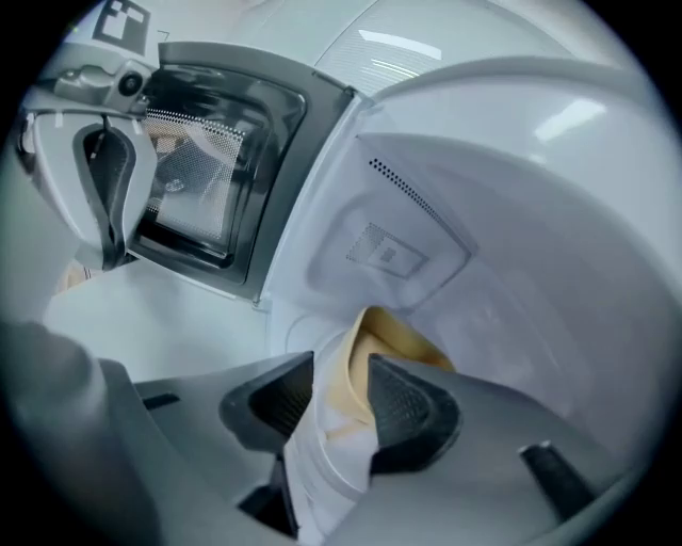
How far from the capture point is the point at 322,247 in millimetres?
151

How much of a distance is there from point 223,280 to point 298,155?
0.542ft

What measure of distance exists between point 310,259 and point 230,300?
0.433 ft

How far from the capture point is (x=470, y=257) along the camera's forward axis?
22.8 centimetres

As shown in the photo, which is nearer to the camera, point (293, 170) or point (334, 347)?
point (293, 170)

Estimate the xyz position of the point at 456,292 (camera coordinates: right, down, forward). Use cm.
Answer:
(19.6, 3.5, 24.2)

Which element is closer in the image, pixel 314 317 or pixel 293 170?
pixel 293 170

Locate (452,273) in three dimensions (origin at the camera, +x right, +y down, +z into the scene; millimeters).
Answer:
(192, 2, 249)

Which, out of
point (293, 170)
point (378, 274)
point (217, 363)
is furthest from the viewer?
point (378, 274)

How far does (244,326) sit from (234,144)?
0.19m

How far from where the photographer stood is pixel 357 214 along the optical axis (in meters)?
0.14

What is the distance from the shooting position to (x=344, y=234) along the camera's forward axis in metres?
0.16

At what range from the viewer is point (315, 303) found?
0.20 metres

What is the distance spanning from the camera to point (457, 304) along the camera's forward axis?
233mm

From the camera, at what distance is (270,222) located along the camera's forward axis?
0.13 metres

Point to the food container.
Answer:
(396, 340)

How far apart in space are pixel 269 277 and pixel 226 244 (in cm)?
5.9

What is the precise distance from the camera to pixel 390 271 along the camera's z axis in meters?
0.24
